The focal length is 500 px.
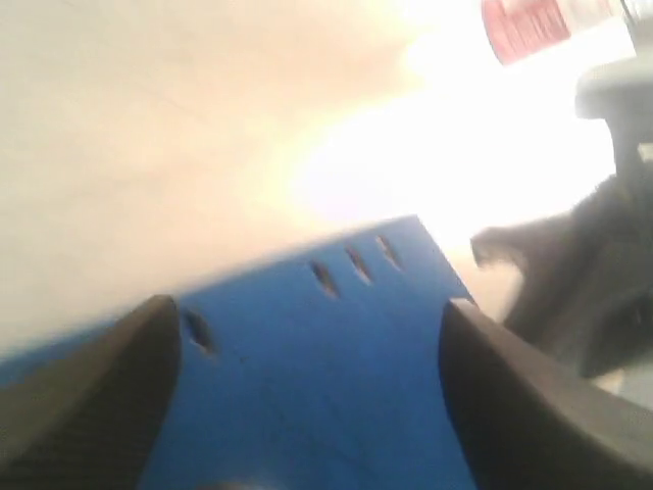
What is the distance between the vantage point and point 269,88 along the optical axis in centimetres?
24.0

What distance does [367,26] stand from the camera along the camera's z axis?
0.325 m

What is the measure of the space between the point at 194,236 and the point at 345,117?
12.8 cm

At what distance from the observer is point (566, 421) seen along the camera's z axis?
0.236 ft

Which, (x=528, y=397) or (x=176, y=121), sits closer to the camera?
(x=528, y=397)

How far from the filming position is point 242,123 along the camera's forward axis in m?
0.220

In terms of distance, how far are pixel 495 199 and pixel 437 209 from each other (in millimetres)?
97

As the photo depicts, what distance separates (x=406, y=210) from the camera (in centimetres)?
30.3

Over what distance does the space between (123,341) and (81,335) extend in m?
0.064

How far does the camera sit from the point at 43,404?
0.245 feet

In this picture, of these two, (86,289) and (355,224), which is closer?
(86,289)

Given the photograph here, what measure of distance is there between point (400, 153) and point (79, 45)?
19.6 centimetres

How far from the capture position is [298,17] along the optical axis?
0.889 ft

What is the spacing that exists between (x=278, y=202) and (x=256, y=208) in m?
0.014

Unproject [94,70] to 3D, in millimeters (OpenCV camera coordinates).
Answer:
(-78, -51, 173)

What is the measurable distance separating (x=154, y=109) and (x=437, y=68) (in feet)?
0.855

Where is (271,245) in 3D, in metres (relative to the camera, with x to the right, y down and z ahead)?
(-0.023, 0.010, 0.216)

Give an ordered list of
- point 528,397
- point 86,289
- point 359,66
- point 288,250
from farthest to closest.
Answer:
point 359,66 → point 288,250 → point 86,289 → point 528,397

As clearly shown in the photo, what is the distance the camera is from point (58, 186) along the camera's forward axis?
6.07 inches

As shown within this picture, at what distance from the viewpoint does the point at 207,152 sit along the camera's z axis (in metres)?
0.202

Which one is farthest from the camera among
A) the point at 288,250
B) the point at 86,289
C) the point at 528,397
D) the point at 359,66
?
the point at 359,66

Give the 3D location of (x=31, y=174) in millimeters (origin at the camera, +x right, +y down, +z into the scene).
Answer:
(-86, -14, 149)
